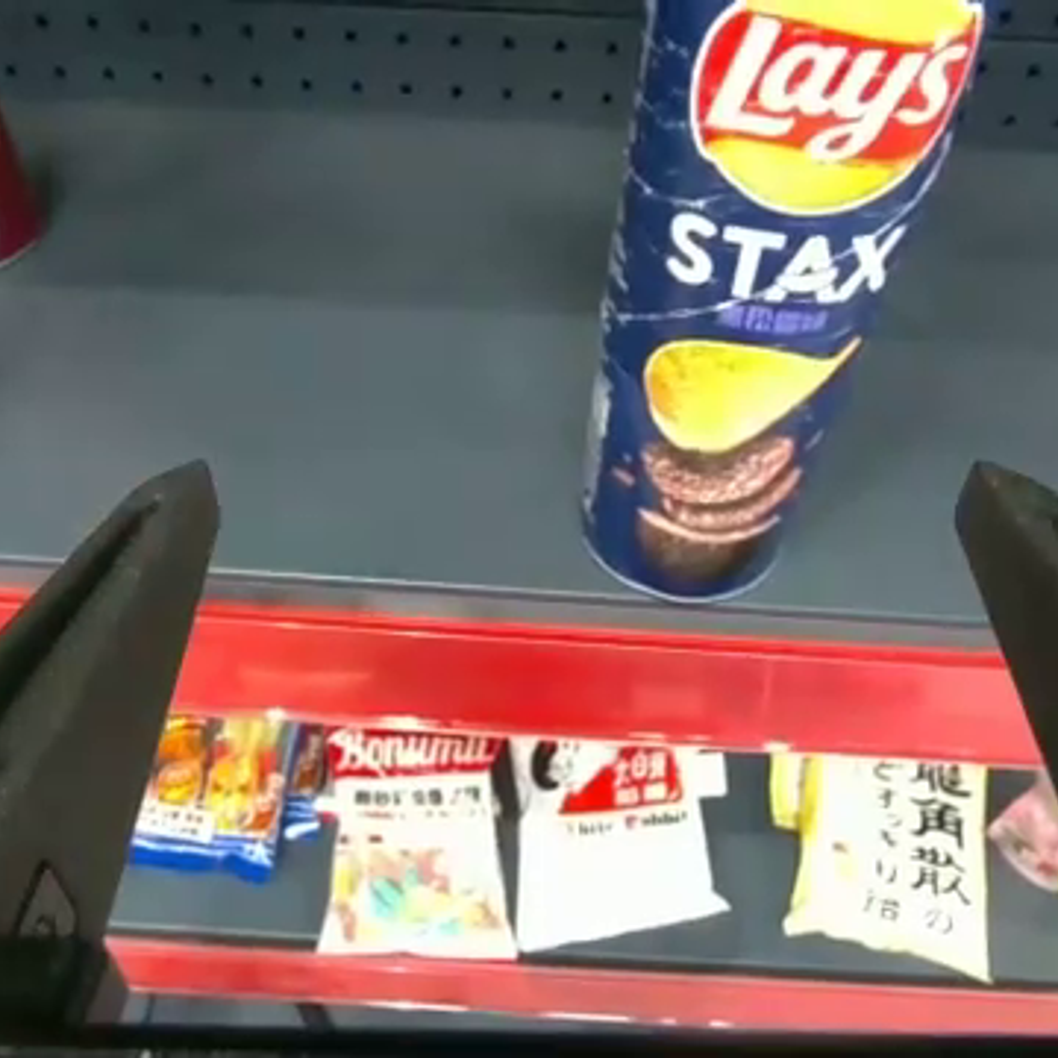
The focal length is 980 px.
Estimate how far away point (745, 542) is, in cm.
28.2
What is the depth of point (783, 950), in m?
0.64
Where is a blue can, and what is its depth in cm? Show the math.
Position in the image: (777, 295)
Opposite edges: (611, 267), (875, 307)
Span in pixels = sqrt((875 - 611)**2 + (307 - 267)**2) = 267 px
Real span ~ 6.1 cm
Depth = focal length * real span / span in pixels = 980 * 6.1 / 267 = 22.4 cm
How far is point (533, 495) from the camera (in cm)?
33.2
